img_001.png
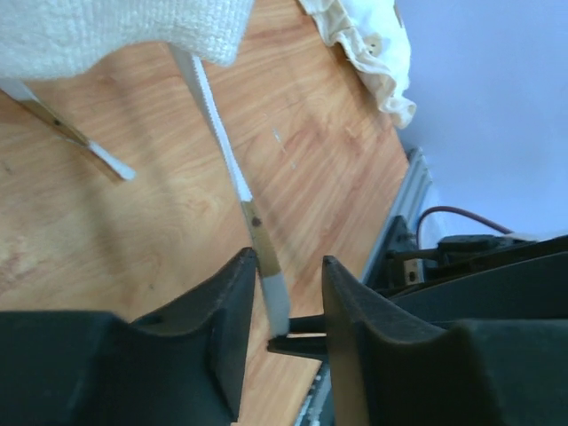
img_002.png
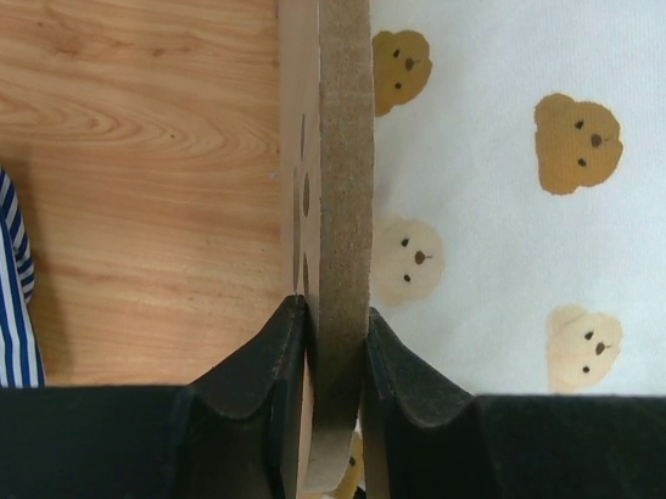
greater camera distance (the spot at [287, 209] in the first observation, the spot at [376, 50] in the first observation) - the spot at [376, 50] in the first observation
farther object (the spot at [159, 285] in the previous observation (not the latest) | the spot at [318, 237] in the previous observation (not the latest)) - the spot at [318, 237] in the previous observation (not the latest)
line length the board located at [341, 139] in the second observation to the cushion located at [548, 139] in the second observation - 12.8 cm
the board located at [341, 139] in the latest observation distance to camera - 10.6 cm
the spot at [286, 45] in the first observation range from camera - 34.0 cm
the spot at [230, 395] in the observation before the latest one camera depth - 9.2 cm
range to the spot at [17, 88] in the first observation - 15.4 cm
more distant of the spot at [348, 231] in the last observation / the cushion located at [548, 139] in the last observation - the cushion located at [548, 139] in the last observation
